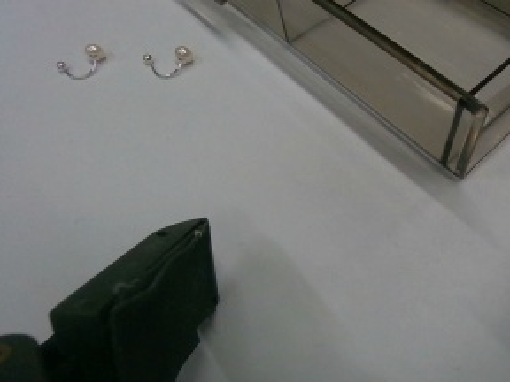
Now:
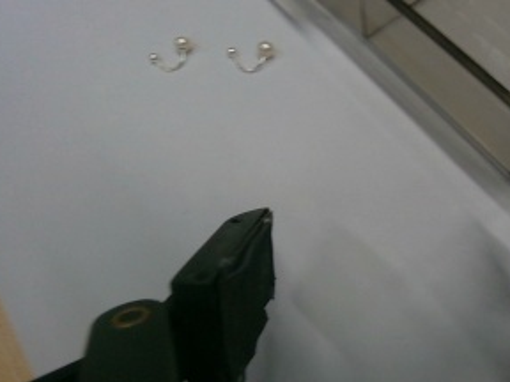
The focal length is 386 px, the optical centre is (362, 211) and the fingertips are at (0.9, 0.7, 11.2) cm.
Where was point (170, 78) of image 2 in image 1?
[81, 86]
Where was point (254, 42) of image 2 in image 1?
[172, 48]
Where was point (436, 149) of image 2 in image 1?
[362, 144]
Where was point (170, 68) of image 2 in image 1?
[81, 76]
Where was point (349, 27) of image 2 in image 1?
[272, 33]
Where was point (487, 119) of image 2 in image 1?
[411, 109]
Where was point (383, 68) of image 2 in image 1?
[306, 69]
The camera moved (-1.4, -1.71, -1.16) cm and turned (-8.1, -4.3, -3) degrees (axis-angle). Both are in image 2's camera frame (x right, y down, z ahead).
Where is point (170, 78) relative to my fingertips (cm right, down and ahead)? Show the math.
Same point in image 1: (81, 86)
Lens distortion: small
Without the rotation = (81, 86) rotated by (8.1, 4.3, 3) degrees = (116, 16)
Shift in y = 16 - 78 = -62 px
Pixels from centre = 16 - 211 = -195 px
Depth = (focal length * move down - pixels from centre * move ahead) / shift = (386 * (-1.71) - (-195) * (-1.16)) / (-62) = (-660.06 - 226.2) / (-62) = -886.26 / (-62) = 14.3 cm
Right of the camera = (x - centre x) * depth / focal length = (170 - 362) * 14.3 / 386 = -7.1 cm
Down from the camera = (y - centre y) * depth / focal length = (78 - 211) * 14.3 / 386 = -4.9 cm
From the fingertips = (right, down, depth) - fingertips = (-7.1, -4.9, 14.3) - (0.9, 0.7, 11.2) = (-8.0, -5.6, 3.1) cm
Is that point where the fingertips would close? no
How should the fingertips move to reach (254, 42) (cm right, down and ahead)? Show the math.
Same point in image 1: (172, 48)
Lens distortion: small
Without the rotation = (172, 48) rotated by (8.1, 4.3, 3) degrees = (205, -24)
Shift in y = -24 - 42 = -66 px
Pixels from centre = -24 - 211 = -235 px
Depth = (focal length * move down - pixels from centre * move ahead) / shift = (386 * (-1.71) - (-235) * (-1.16)) / (-66) = (-660.06 - 272.6) / (-66) = -932.66 / (-66) = 14.1 cm
Right of the camera = (x - centre x) * depth / focal length = (254 - 362) * 14.1 / 386 = -3.9 cm
Down from the camera = (y - centre y) * depth / focal length = (42 - 211) * 14.1 / 386 = -6.2 cm
From the fingertips = (right, down, depth) - fingertips = (-3.9, -6.2, 14.1) - (0.9, 0.7, 11.2) = (-4.8, -6.9, 2.9) cm
Is that point where the fingertips would close? no
